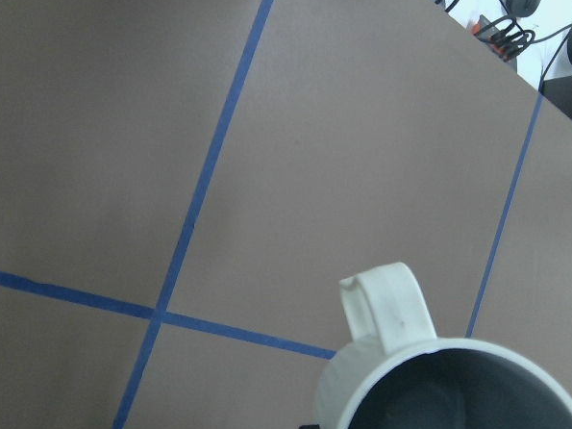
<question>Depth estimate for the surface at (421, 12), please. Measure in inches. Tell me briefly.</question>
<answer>The surface at (421, 12) is at a depth of 19.3 in.</answer>
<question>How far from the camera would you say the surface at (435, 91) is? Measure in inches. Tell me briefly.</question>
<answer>The surface at (435, 91) has a depth from the camera of 20.1 in.</answer>
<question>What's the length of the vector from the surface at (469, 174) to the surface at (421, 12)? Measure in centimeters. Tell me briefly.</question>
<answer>The distance of the surface at (469, 174) from the surface at (421, 12) is about 19.8 cm.</answer>
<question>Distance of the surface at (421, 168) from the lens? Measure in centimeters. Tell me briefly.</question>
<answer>In camera coordinates, the surface at (421, 168) has a depth of 50.9 cm.</answer>
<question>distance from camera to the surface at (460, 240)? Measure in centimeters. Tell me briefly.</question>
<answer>The surface at (460, 240) has a depth from the camera of 55.0 cm.</answer>
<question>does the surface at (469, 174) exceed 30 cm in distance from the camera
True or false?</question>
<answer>true</answer>
